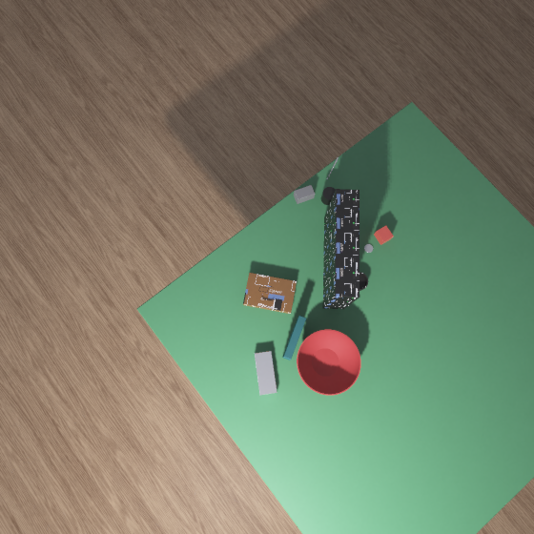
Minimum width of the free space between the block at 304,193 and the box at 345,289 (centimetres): 5.4
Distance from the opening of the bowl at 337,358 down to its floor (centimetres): 5.1
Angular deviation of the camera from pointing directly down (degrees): 13
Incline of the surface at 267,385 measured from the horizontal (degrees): 0
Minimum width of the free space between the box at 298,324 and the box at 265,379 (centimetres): 2.2
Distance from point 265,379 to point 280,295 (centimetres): 18.5
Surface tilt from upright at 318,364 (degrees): 89
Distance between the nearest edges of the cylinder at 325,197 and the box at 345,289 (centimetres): 3.1
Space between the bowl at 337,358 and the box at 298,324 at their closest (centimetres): 0.8
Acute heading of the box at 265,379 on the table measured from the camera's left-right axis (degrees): 82
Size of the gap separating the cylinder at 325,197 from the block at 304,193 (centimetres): 1.7
